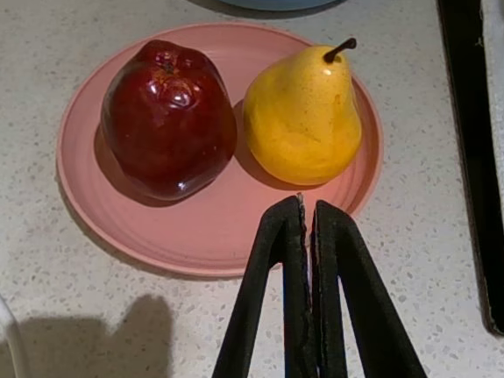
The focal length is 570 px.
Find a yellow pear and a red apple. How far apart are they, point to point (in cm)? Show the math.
Yellow pear: pixel (300, 103), depth ≈ 30.1 cm
Red apple: pixel (167, 107), depth ≈ 28.8 cm
Difference across the image ≈ 6.8 cm
Depth difference = 30.1 - 28.8 = 1.3 cm
Distance = sqrt(difference across the image^2 + depth difference^2) = sqrt(6.8^2 + 1.3^2) = 6.9 cm
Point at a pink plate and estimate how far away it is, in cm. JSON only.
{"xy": [191, 236], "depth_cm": 34.2}
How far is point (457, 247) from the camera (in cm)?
34.3
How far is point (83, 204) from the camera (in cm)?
33.5
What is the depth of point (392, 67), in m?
0.419
